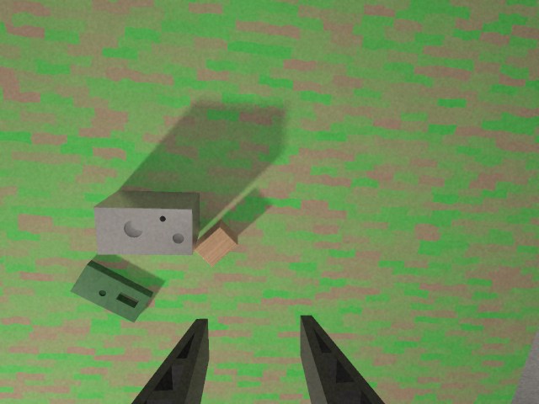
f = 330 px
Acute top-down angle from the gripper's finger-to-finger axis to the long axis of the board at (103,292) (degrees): 35
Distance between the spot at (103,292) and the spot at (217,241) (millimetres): 163
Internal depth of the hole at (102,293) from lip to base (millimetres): 3
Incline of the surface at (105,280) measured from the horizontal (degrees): 1
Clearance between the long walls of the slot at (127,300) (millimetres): 12
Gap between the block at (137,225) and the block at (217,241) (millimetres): 6
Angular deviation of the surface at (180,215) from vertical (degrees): 90
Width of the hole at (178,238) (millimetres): 11
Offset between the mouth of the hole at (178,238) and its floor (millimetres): 7
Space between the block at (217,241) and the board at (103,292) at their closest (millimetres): 91
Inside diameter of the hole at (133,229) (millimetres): 18
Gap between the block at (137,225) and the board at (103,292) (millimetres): 53
